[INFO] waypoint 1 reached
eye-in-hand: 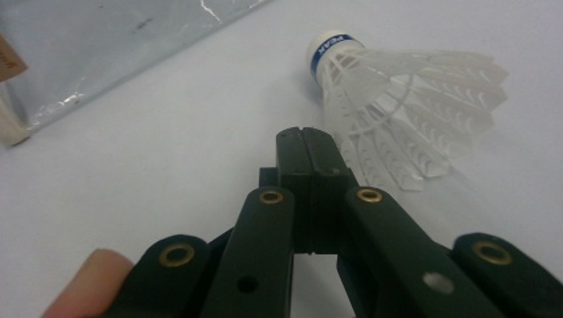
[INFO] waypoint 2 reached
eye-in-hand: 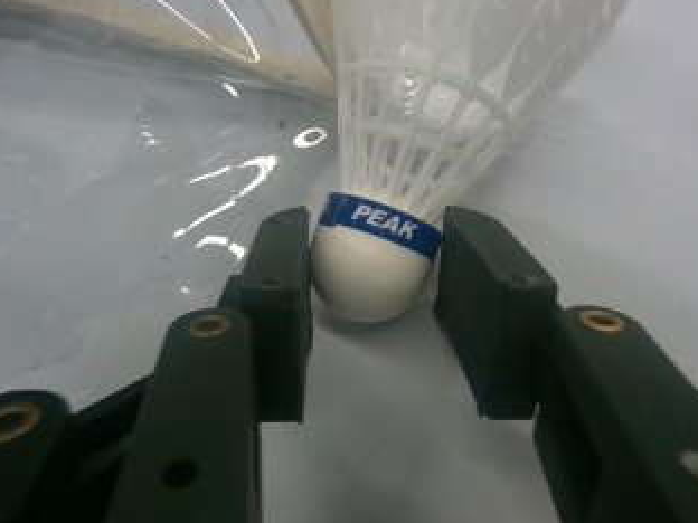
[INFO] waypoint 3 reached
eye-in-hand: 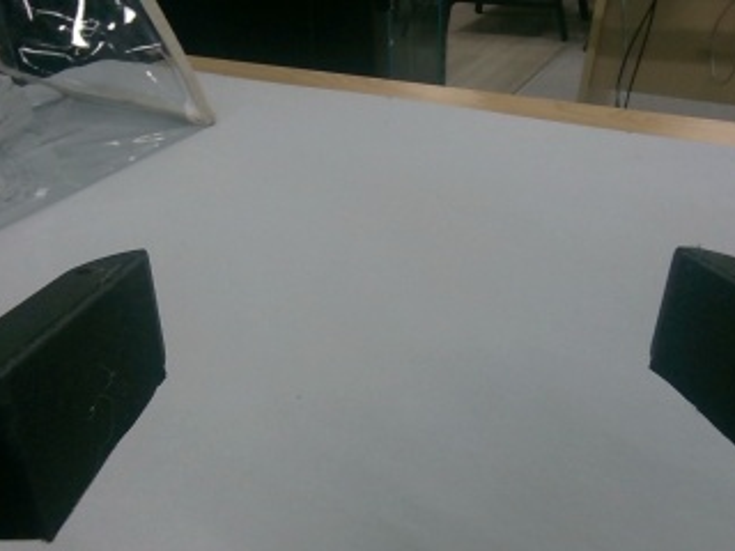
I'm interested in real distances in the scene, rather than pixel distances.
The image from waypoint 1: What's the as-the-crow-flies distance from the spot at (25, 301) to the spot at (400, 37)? 211 millimetres
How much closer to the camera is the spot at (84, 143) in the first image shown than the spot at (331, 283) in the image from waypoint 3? 119 millimetres
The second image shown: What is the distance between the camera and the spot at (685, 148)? 118 millimetres
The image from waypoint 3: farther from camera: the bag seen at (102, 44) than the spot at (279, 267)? yes
